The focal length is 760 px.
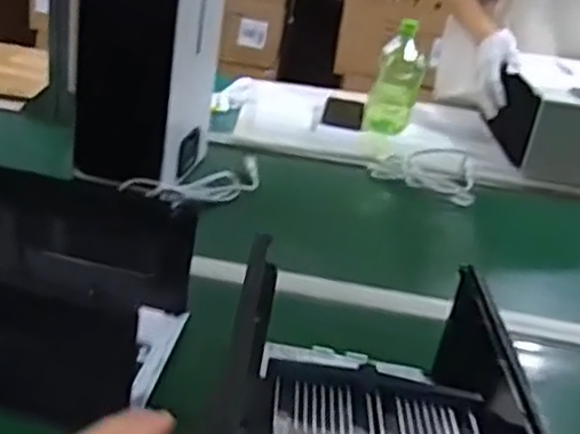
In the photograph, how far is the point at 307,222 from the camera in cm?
131.3

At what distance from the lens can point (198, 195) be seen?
1053mm

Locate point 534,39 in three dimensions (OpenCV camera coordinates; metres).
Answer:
(0.456, -0.336, 1.500)

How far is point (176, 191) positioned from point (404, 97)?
1.732 ft

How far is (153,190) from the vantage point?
1.015 metres

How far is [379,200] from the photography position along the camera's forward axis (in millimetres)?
1376

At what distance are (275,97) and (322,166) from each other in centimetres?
26.6

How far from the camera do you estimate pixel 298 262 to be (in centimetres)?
135.0

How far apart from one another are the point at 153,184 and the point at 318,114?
51.6 cm

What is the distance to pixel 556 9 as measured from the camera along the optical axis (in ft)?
4.808

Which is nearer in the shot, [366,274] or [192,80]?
[192,80]

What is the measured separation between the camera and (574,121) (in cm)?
122.5

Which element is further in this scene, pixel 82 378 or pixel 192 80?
pixel 192 80

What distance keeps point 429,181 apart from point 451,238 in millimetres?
323

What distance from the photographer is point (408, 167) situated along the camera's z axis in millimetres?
1206

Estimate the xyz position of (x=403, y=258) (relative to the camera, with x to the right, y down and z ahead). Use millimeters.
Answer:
(212, 80, 1488)

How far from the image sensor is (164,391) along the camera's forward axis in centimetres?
68.9

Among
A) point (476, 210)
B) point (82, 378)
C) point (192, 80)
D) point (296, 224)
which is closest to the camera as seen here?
point (82, 378)

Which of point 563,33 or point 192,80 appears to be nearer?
point 192,80

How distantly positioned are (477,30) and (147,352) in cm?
109.8

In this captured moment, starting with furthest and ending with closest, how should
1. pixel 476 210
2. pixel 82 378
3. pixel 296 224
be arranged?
pixel 476 210, pixel 296 224, pixel 82 378

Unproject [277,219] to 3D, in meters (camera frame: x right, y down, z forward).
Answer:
(-0.023, 0.005, 1.267)

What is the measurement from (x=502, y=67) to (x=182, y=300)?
32.77 inches
